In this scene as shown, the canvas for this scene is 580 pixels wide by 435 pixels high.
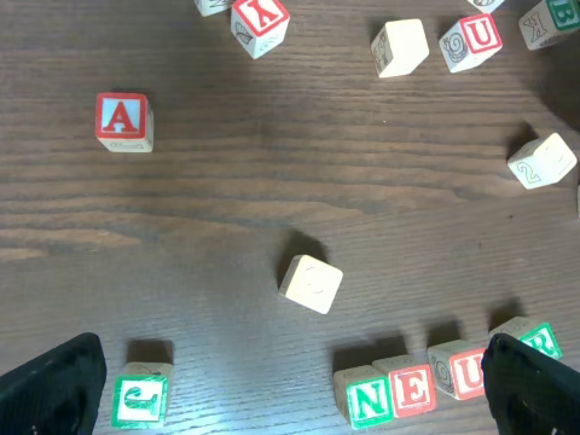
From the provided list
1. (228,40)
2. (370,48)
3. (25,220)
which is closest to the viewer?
(25,220)

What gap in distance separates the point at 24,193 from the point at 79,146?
0.152 feet

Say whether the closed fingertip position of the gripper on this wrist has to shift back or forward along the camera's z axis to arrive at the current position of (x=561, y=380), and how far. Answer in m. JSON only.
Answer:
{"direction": "back", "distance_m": 0.028}

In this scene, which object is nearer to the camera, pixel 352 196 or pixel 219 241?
pixel 219 241

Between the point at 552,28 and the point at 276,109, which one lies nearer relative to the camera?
the point at 276,109

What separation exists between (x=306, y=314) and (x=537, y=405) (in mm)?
217

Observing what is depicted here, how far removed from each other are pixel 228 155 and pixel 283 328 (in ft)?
0.426

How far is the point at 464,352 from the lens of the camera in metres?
0.271

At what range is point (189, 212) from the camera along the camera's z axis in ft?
0.905

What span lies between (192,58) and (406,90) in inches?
6.68

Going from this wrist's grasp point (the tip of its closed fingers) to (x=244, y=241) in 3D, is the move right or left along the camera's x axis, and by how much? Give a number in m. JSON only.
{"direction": "left", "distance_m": 0.031}

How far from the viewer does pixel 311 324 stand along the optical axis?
282 millimetres

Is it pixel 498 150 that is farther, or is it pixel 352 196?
pixel 498 150

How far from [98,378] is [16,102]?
24.8cm

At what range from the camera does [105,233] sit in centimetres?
26.4

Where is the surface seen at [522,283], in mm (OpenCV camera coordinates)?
(189, 54, 317)

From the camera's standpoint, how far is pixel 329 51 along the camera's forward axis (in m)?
0.310

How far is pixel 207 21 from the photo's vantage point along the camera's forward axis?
29.5 cm

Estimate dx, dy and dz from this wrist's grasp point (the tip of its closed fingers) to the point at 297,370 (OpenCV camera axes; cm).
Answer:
(0.7, 7.4, 18.1)

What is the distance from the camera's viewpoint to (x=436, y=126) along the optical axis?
0.319m

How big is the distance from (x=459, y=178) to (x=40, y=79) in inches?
12.61

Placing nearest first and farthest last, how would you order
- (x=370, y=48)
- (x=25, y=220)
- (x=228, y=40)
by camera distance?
(x=25, y=220), (x=228, y=40), (x=370, y=48)

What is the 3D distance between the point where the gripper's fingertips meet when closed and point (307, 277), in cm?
16.0

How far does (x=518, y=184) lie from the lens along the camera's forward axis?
32.7cm

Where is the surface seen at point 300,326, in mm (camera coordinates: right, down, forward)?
(7, 78, 281)

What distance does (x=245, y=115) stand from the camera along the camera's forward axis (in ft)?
0.956

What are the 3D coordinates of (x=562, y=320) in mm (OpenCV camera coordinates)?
(224, 85, 320)
